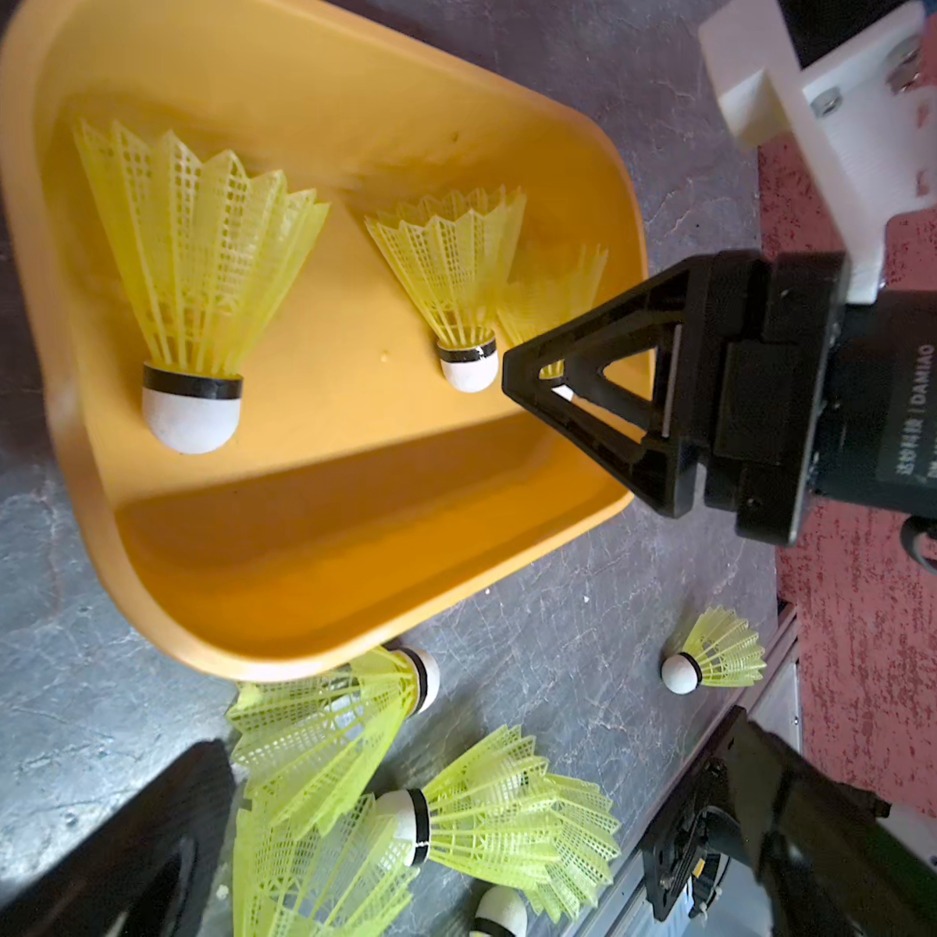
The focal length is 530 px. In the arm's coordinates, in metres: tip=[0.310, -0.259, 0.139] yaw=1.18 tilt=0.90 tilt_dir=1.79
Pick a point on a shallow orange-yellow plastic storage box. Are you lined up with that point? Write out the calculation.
Shallow orange-yellow plastic storage box: pixel (383, 489)
Where the gripper would land if lowered straight down: (312, 670)
Error right in the image ≈ 0.067 m
Error up in the image ≈ 0.040 m
Image right, in the arm's axes = (cos(yaw), sin(yaw)) = (cos(1.18), sin(1.18)) = (0.381, 0.925)
Image up, in the arm's axes = (-sin(yaw), cos(yaw)) = (-0.925, 0.381)
Move = error right × image right + error up × image up = 0.067 × (0.381, 0.925) + 0.040 × (-0.925, 0.381) = (-0.011, 0.077) m
New position = tip + move = (0.310, -0.259) + (-0.011, 0.077) = (0.299, -0.182) m
Length of the move = √((-0.011)² + 0.077²) = 0.078 m
Lined up (within 0.02 m)? 0.078 ≥ 0.02, so no
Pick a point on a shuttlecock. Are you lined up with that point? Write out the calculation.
Shuttlecock: pixel (721, 652)
Where the gripper would land if lowered straight down: (312, 670)
Error right in the image ≈ 0.365 m
Error up in the image ≈ -0.091 m (as if seen from straight overhead; perspective puts the point's pixel above the landing spot)
Image right, in the arm's axes = (cos(yaw), sin(yaw)) = (cos(1.18), sin(1.18)) = (0.381, 0.925)
Image up, in the arm's axes = (-sin(yaw), cos(yaw)) = (-0.925, 0.381)
Move = error right × image right + error up × image up = 0.365 × (0.381, 0.925) + (-0.091) × (-0.925, 0.381) = (0.223, 0.303) m
New position = tip + move = (0.310, -0.259) + (0.223, 0.303) = (0.533, 0.044) m
Length of the move = √(0.223² + 0.303²) = 0.376 m
Lined up (within 0.02 m)? 0.376 ≥ 0.02, so no
